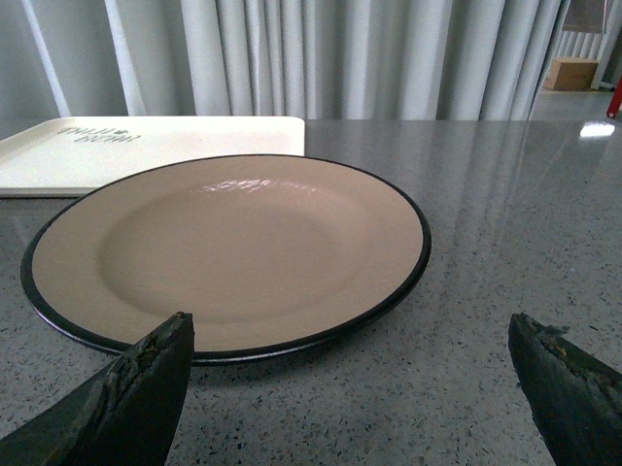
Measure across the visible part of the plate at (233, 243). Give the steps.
Real size ≈ 20.6 cm
Edges: (22, 282), (430, 237)
Size in the image = √((430 - 22)² + (282 - 237)²) = 410 px
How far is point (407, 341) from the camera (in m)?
0.213
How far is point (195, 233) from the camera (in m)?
0.281
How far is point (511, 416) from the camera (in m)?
0.173
